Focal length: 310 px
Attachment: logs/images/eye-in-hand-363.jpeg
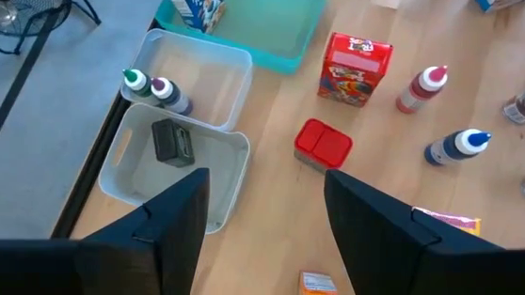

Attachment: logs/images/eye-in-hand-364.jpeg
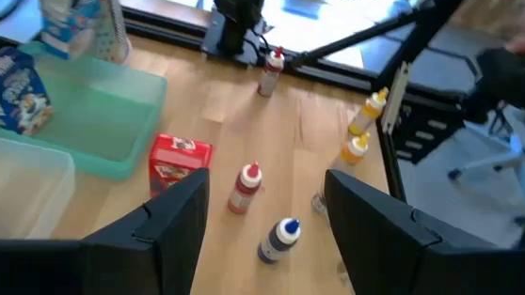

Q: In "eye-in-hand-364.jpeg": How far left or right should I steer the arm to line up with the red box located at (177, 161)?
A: Left by 85 millimetres.
